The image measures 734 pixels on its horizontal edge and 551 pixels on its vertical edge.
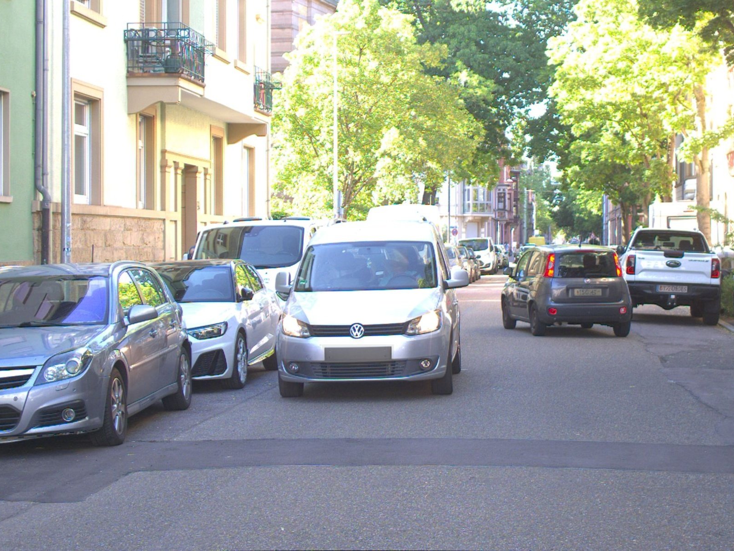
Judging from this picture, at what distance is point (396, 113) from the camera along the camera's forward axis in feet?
196

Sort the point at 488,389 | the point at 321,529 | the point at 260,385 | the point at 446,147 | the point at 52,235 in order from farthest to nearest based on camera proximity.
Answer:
the point at 446,147
the point at 52,235
the point at 260,385
the point at 488,389
the point at 321,529

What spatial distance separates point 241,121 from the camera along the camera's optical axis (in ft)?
123

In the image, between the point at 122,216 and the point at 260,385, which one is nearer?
the point at 260,385

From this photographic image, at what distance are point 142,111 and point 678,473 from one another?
1998 cm

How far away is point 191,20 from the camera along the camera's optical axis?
1232 inches

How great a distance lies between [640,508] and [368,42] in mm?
51198

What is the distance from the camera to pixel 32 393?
1142 centimetres

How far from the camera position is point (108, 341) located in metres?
12.0

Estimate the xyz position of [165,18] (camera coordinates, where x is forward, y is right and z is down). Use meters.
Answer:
(30.85, -3.96, -5.02)

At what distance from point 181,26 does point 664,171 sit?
114ft

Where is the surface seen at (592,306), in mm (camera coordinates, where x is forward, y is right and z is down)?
(25212, 3614, 493)

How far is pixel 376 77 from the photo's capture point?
195ft

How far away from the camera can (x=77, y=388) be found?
11.5m

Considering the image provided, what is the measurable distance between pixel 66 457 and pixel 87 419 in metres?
0.36

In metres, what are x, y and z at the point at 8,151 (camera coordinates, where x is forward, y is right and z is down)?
(22.81, -5.21, -1.79)

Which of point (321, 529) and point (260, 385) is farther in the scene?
point (260, 385)

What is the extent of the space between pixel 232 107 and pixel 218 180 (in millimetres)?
2138

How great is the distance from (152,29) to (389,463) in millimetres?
20143

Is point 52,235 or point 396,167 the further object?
point 396,167

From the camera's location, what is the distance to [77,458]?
11.5 m

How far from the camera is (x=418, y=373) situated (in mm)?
15411

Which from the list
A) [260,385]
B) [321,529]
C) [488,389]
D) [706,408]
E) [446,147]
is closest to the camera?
[321,529]
